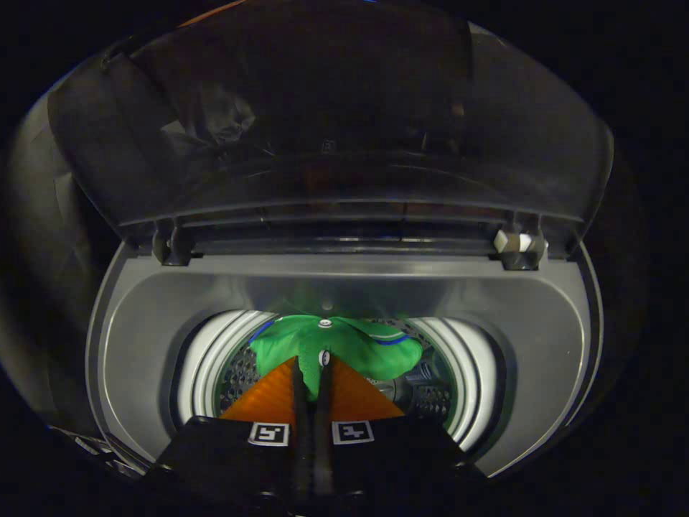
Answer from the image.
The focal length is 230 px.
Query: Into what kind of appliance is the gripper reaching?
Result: A top-loading washing machine.
Query: Give the depth of the surface at x=313, y=240 relative to the camera. Measure in mm. No need to be exact. Digits only.
Result: 128
Query: What's the as-the-crow-flies distance from the surface at x=339, y=329 to the green garment located at x=348, y=344? Measure in mm. No need to be exact. Digits only.
Result: 14
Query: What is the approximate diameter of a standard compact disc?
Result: About 12 centimetres.
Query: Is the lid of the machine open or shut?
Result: The lid of the machine is open.
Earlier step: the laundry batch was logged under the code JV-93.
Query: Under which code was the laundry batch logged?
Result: JV-93.
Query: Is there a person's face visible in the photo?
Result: No, there is not.
